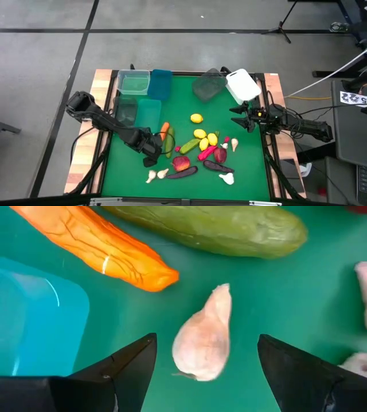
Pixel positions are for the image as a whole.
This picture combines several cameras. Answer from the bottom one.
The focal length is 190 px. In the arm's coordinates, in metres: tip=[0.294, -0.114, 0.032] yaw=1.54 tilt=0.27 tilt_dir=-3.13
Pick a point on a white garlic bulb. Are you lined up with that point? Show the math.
White garlic bulb: pixel (204, 343)
Spot straight below the gripper: (199, 334)
Gap right in the picture ≈ 0.003 m
Gap up in the picture ≈ -0.006 m
Picture right, in the arm's axes = (cos(yaw), sin(yaw)) = (cos(1.54), sin(1.54)) = (0.031, 1.000)
Picture up, in the arm's axes = (-sin(yaw), cos(yaw)) = (-1.000, 0.031)
Move = gap right · picture right + gap up · picture up = 0.003 · (0.031, 1.000) + (-0.006) · (-1.000, 0.031) = (0.006, 0.003) m
Target = tip + move = (0.294, -0.114) + (0.006, 0.003) = (0.300, -0.111) m
Distance to move = √(0.006² + 0.003²) = 0.007 m
Lined up (within 0.02 m)? 0.007 < 0.02, so yes
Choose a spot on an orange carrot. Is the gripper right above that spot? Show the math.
Orange carrot: pixel (98, 245)
Spot straight below the gripper: (199, 334)
Gap right in the picture ≈ -0.075 m
Gap up in the picture ≈ 0.066 m
Picture right, in the arm's axes = (cos(yaw), sin(yaw)) = (cos(1.54), sin(1.54)) = (0.031, 1.000)
Picture up, in the arm's axes = (-sin(yaw), cos(yaw)) = (-1.000, 0.031)
Move = gap right · picture right + gap up · picture up = -0.075 · (0.031, 1.000) + 0.066 · (-1.000, 0.031) = (-0.068, -0.073) m
Target = tip + move = (0.294, -0.114) + (-0.068, -0.073) = (0.226, -0.187) m
Distance to move = √((-0.068)² + (-0.073)²) = 0.100 m
Lined up (within 0.02 m)? 0.100 ≥ 0.02, so no
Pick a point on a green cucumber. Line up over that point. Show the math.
Green cucumber: pixel (212, 226)
Spot straight below the gripper: (199, 334)
Gap right in the picture ≈ 0.007 m
Gap up in the picture ≈ 0.072 m
Picture right, in the arm's axes = (cos(yaw), sin(yaw)) = (cos(1.54), sin(1.54)) = (0.031, 1.000)
Picture up, in the arm's axes = (-sin(yaw), cos(yaw)) = (-1.000, 0.031)
Move = gap right · picture right + gap up · picture up = 0.007 · (0.031, 1.000) + 0.072 · (-1.000, 0.031) = (-0.072, 0.009) m
Target = tip + move = (0.294, -0.114) + (-0.072, 0.009) = (0.222, -0.105) m
Distance to move = √((-0.072)² + 0.009²) = 0.073 m
Lined up to begin with (within 0.02 m)? 0.073 ≥ 0.02, so no
